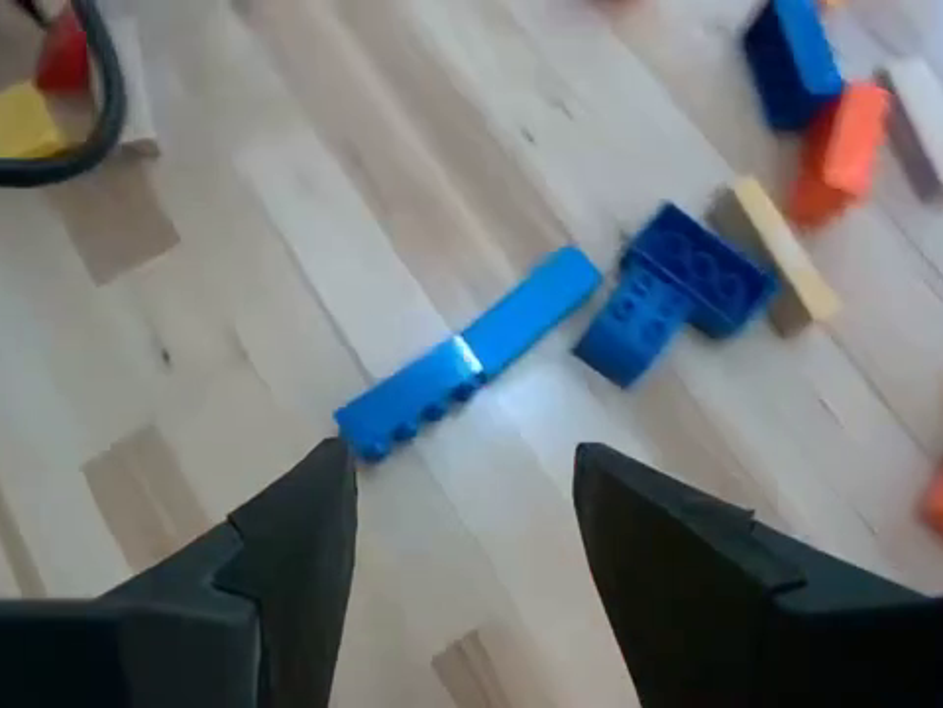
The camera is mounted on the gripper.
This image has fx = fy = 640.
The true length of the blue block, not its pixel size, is 53 mm.
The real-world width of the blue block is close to 33 mm.
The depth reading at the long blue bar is 285 mm.
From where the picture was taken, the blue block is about 292 mm away.
